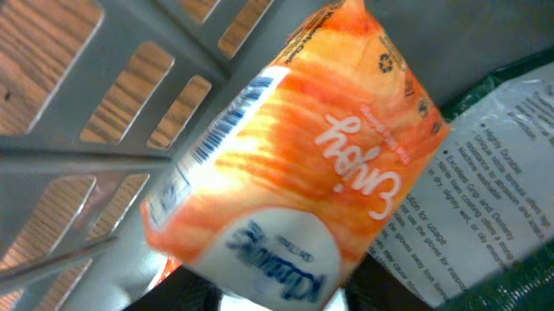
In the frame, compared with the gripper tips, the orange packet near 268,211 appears higher.
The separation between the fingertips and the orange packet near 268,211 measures 3.9 cm.
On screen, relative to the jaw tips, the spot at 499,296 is lower.
